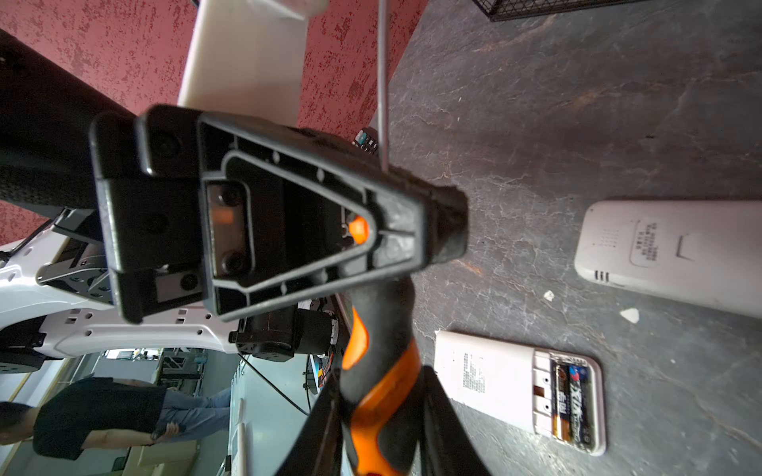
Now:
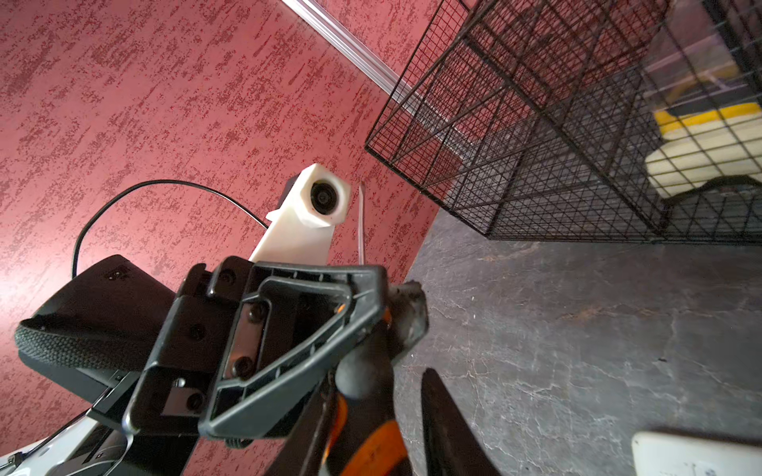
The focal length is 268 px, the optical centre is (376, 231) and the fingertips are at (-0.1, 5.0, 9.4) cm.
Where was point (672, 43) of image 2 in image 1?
out of view
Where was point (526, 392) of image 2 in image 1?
[497, 184]
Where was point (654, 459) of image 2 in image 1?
[602, 220]
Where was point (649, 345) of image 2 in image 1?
[642, 123]
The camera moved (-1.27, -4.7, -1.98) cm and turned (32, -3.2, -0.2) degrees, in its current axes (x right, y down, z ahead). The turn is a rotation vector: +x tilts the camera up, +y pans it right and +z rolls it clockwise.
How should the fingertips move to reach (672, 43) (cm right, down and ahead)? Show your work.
Same point in image 1: out of view, so can't triangulate
Depth by eye ≈ 17.0 cm
Right of the camera ≈ 18.9 cm
Down from the camera ≈ -11.2 cm
From the fingertips = (right, down, depth) - fingertips = (18.9, -11.2, 17.0) - (-0.1, 5.0, 9.4) = (19.0, -16.2, 7.6) cm
If I closed now, would that point be between the fingertips? no
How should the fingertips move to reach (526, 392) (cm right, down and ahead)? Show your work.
Same point in image 1: (497, 184)
Lens distortion: small, but non-square pixels can throw off triangulation
Depth by eye ≈ 27.2 cm
Right of the camera ≈ 15.3 cm
Down from the camera ≈ 15.4 cm
From the fingertips = (right, down, depth) - fingertips = (15.3, 15.4, 27.2) - (-0.1, 5.0, 9.4) = (15.4, 10.4, 17.8) cm
If I closed now, would that point be between the fingertips? no
